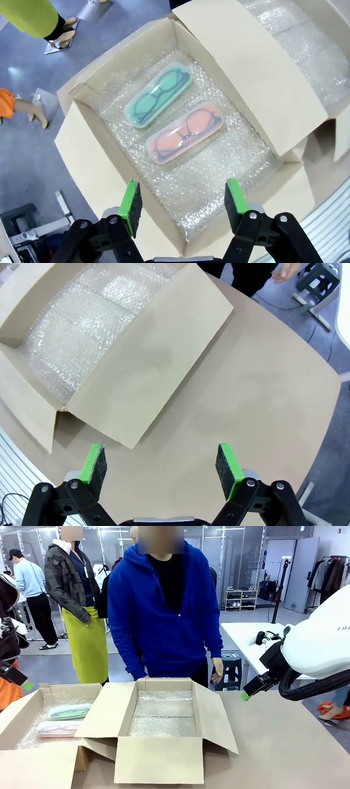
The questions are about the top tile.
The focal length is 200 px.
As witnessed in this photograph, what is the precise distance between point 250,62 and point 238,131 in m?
0.143

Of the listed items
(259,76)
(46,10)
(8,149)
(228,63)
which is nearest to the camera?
(259,76)

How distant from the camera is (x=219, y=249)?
326 millimetres

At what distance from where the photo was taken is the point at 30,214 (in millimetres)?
1426

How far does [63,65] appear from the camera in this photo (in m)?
1.552

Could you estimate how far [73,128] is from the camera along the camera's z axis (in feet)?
1.481

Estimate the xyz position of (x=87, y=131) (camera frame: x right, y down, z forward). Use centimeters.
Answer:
(-20.9, -0.8, 44.2)

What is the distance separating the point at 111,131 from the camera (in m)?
0.435

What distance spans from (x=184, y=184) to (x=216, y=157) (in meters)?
0.086

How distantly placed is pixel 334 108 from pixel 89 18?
2019 mm

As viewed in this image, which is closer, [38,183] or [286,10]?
[286,10]

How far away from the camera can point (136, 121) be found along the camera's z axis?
42.9 cm

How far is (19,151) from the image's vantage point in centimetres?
154.7

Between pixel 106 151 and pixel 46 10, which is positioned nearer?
pixel 106 151

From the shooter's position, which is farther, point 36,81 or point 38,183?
point 36,81

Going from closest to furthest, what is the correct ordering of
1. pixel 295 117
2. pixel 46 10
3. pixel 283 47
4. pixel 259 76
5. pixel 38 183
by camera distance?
pixel 295 117
pixel 259 76
pixel 283 47
pixel 46 10
pixel 38 183

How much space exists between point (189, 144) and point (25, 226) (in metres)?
1.955

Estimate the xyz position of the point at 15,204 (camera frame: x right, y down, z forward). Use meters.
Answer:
(-1.673, 0.739, 1.488)

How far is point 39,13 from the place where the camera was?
1.066 metres

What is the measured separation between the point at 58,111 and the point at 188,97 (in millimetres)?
1512

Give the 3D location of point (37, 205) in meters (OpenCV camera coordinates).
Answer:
(-1.265, 0.657, 1.439)

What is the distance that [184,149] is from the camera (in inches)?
16.13

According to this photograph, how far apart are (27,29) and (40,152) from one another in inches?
42.36
